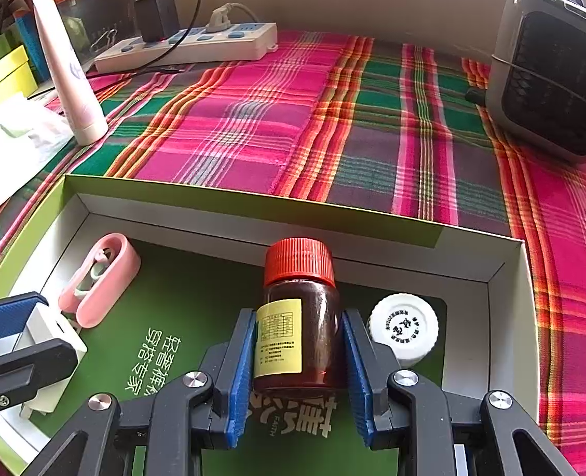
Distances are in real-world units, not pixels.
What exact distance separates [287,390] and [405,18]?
443 mm

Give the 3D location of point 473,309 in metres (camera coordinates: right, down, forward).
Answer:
(0.082, 0.033, 0.127)

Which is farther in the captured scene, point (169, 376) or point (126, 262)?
point (126, 262)

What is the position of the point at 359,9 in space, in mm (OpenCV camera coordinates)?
(91, -314, 350)

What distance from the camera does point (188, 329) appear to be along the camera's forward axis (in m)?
0.13

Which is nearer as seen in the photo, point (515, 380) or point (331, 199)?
point (515, 380)

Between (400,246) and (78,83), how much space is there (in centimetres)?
25.8

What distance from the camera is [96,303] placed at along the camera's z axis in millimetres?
127

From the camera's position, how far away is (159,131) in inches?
9.01

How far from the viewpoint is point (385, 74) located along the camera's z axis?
0.28 metres

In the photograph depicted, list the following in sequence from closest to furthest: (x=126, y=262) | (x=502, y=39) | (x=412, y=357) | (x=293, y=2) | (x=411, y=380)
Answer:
(x=411, y=380) → (x=412, y=357) → (x=126, y=262) → (x=502, y=39) → (x=293, y=2)

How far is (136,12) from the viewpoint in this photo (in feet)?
0.96

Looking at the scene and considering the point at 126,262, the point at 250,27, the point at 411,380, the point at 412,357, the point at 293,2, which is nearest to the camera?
the point at 411,380

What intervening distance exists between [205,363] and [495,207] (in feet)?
0.59

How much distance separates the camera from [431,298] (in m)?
0.13

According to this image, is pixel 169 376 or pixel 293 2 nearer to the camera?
pixel 169 376

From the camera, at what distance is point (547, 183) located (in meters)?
0.18

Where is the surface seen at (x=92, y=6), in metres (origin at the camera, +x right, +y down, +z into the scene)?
(-0.355, -0.407, 0.365)

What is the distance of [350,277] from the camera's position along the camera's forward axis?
0.14 metres

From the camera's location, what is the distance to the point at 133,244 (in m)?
0.16

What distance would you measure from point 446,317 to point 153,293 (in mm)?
136

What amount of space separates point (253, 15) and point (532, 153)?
1.240 feet

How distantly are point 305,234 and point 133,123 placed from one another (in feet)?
0.66
